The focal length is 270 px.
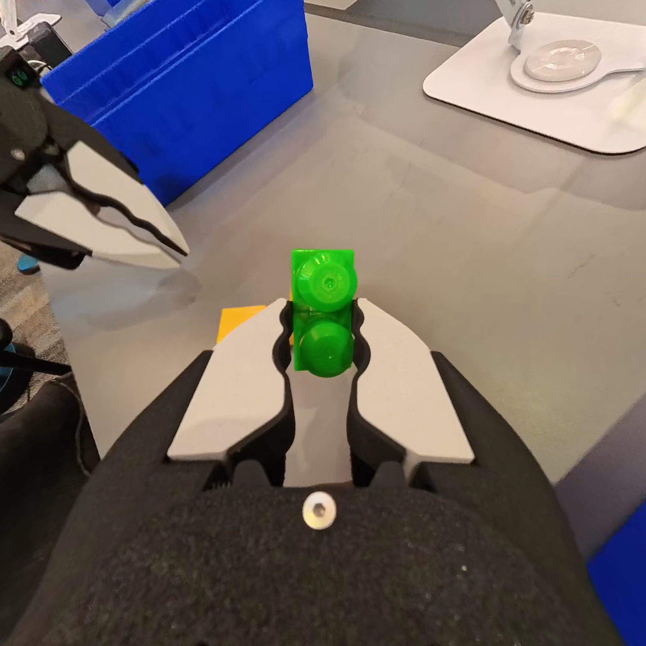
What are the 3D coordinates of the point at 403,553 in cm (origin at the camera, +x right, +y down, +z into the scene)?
(1.3, 3.8, 4.4)

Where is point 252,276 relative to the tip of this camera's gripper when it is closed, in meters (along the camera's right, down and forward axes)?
(-0.070, -0.037, 0.127)

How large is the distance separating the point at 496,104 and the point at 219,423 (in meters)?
0.384

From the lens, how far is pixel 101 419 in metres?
0.245

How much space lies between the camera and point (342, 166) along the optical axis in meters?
0.302

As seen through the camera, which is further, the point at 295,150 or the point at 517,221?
the point at 295,150

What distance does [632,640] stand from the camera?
97 mm

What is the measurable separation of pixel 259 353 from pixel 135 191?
0.193 metres

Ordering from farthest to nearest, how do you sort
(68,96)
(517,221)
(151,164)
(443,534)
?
(68,96) → (151,164) → (517,221) → (443,534)

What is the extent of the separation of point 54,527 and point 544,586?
371 mm

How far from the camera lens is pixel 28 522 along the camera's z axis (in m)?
0.235

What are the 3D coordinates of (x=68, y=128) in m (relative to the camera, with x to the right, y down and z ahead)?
(-0.169, -0.129, 0.180)

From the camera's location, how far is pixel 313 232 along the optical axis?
27.4 centimetres

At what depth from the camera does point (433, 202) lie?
25.4cm

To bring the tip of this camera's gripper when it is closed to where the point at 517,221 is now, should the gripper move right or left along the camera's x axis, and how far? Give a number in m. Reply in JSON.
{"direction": "right", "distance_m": 0.163}

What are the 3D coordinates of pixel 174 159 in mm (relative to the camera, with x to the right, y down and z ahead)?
(-174, -192, 318)

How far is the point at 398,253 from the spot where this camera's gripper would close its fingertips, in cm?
13.0

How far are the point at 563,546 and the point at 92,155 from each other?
0.290m

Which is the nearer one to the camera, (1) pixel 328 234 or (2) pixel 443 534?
(2) pixel 443 534

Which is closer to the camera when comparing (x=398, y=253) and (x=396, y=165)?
(x=398, y=253)

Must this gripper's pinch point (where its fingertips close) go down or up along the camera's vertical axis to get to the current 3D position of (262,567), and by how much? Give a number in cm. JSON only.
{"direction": "down", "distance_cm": 4.8}

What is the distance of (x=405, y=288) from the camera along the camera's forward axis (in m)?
0.226

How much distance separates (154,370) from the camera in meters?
0.252

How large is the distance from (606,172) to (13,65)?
0.948 metres

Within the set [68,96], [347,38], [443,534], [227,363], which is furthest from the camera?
[347,38]

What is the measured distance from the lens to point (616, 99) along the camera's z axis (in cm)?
24.5

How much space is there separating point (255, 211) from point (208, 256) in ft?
0.241
